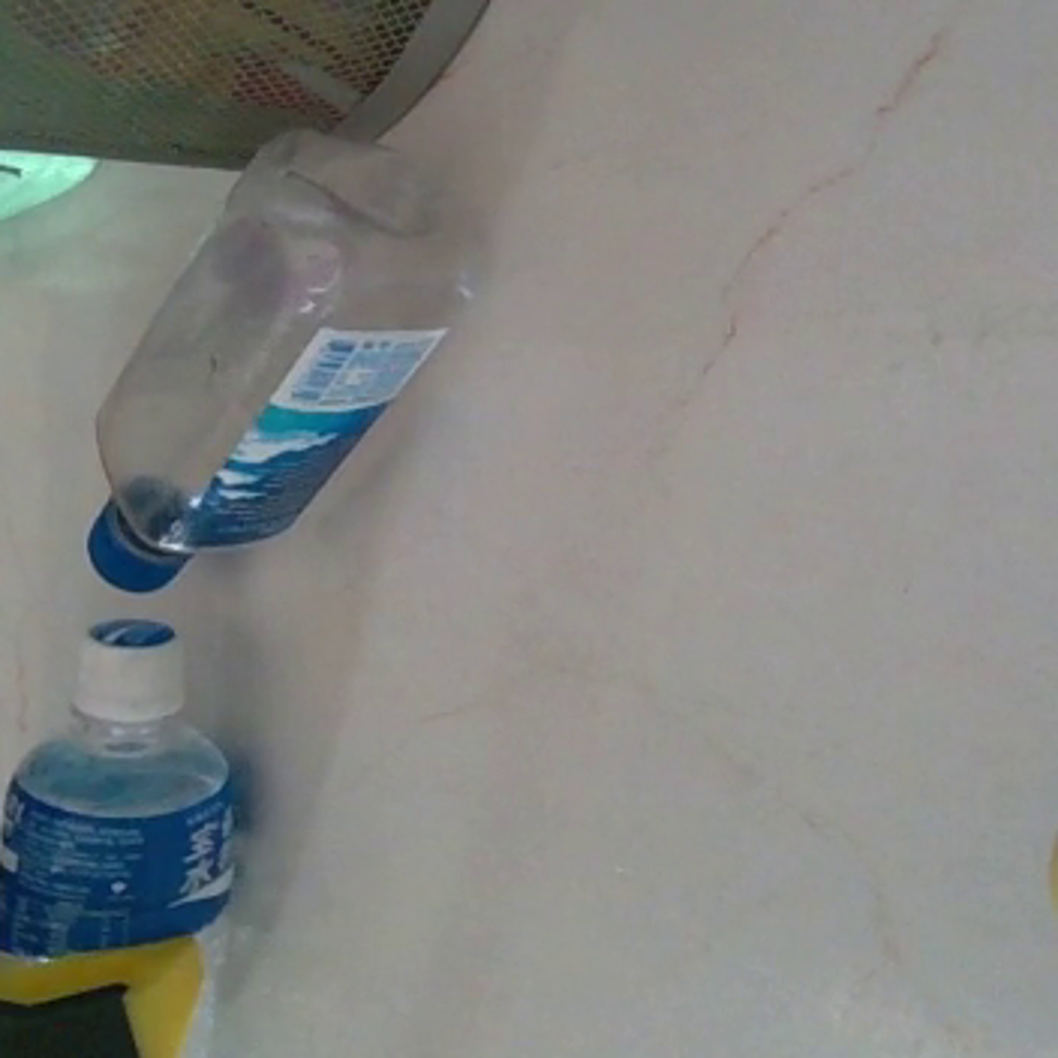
> Find the real distance, not the image one, between the small blue-capped bottle near (118, 816) and the blue label near (85, 885).
0.8 inches
> Would you mind estimating how wide the small blue-capped bottle near (118, 816) is?
2.4 inches
> How long is the small blue-capped bottle near (118, 816) in reality?
3.5 inches
